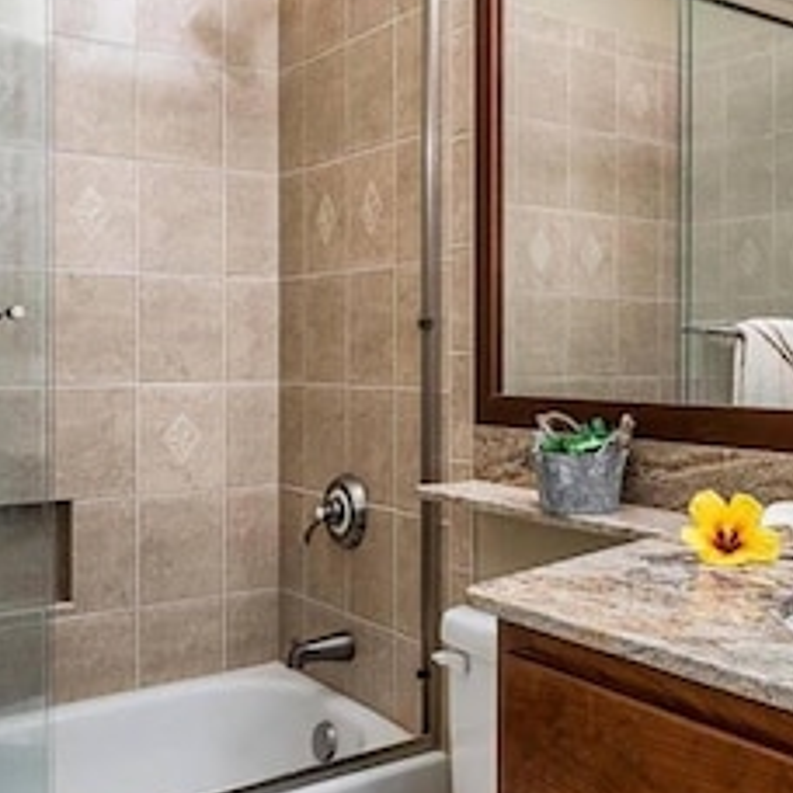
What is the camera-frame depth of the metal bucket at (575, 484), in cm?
138.1
